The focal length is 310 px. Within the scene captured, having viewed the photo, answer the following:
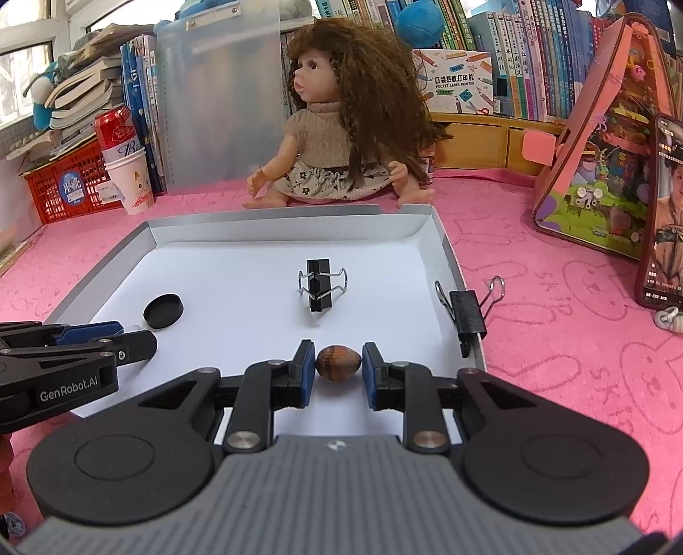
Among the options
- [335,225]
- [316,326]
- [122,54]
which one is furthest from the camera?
[122,54]

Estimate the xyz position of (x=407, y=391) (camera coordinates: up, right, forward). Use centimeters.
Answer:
(-3.2, 1.9, 7.9)

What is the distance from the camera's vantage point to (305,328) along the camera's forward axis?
8.09 inches

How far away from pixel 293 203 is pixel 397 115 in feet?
0.53

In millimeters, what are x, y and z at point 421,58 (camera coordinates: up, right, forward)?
(297, 118, 361)

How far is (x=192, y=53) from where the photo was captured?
38.5 cm

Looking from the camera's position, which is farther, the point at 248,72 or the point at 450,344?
the point at 248,72

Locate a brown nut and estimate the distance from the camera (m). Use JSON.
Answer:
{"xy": [338, 362], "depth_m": 0.141}

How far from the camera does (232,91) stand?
414 mm

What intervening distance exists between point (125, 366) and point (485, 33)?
0.59m

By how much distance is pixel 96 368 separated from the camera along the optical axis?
0.11 m

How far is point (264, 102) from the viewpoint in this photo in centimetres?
41.7

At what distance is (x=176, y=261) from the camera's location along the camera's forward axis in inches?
11.26

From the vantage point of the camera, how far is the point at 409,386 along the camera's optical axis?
82 mm

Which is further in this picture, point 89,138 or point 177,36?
point 89,138

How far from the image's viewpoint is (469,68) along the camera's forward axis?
1.167 feet

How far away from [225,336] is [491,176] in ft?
1.32

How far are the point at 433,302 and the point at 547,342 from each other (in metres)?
0.09

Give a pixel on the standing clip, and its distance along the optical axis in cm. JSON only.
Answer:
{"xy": [320, 284], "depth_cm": 20.7}
